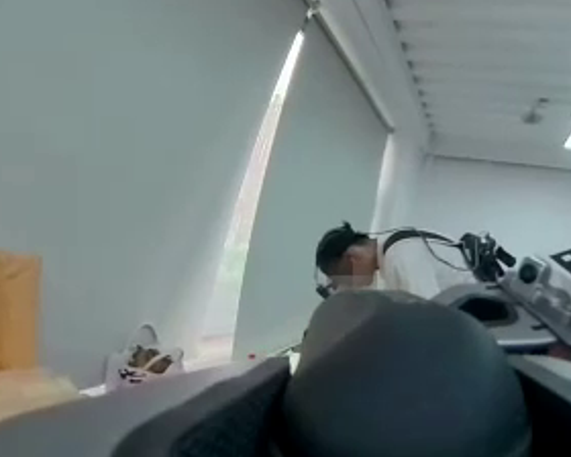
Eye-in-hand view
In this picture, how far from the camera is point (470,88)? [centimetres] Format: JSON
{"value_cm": 228}
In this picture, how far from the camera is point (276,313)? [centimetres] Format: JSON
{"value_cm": 194}
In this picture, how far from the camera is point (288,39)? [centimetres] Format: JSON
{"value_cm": 162}
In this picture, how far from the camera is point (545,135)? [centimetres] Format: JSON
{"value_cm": 234}
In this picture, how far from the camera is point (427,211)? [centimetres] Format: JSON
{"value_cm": 336}
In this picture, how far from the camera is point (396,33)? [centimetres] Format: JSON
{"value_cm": 206}
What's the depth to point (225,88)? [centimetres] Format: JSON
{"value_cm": 138}
